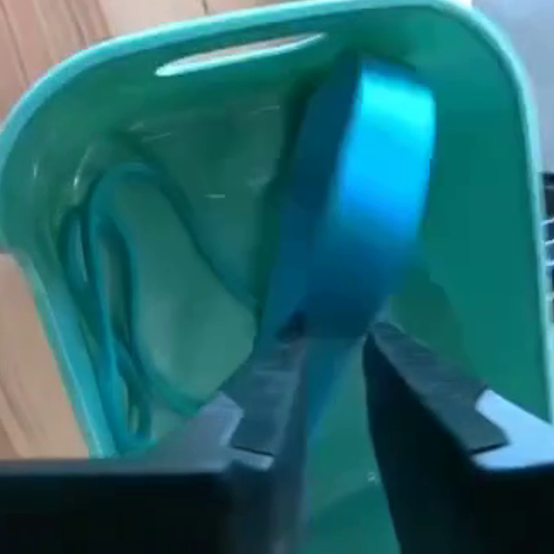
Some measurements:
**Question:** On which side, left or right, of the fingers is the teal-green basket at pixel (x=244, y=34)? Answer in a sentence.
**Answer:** I'd say left.

